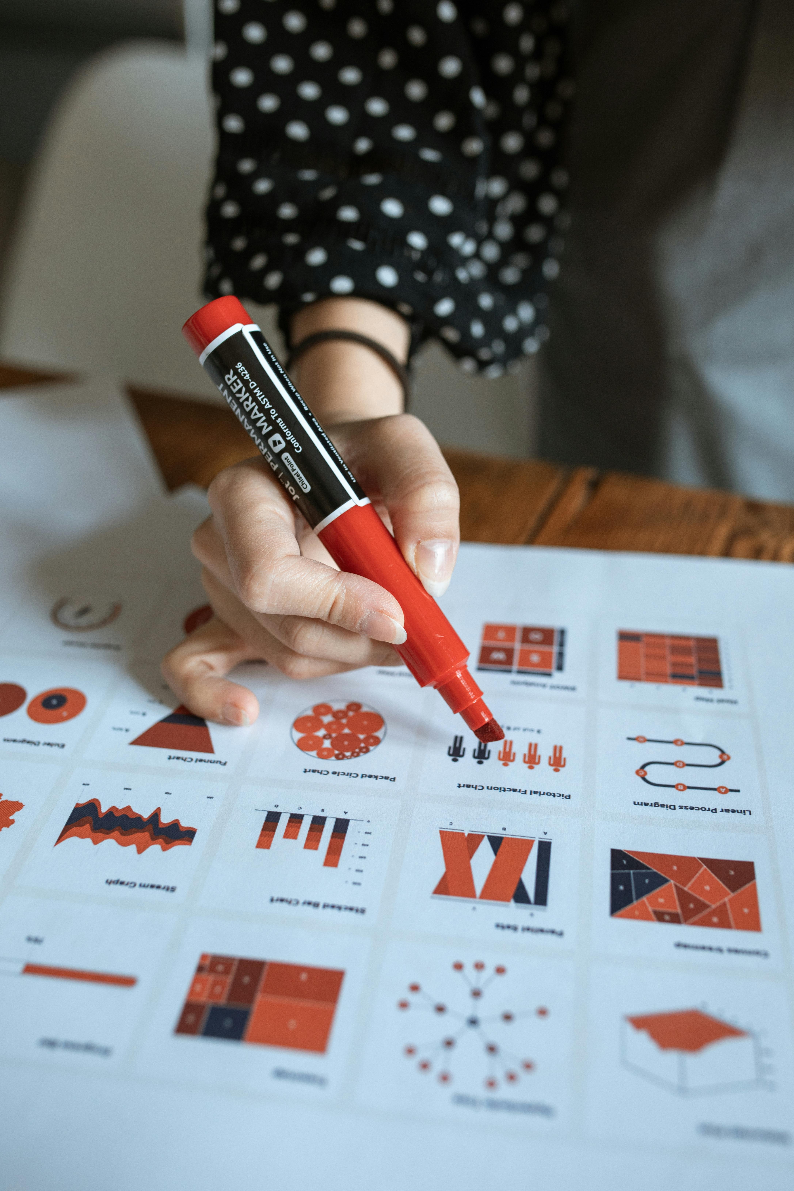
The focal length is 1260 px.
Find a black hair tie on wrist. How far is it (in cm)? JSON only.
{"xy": [364, 343], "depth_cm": 57.3}
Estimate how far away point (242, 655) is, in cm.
50.8
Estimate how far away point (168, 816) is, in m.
0.449
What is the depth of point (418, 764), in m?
0.467
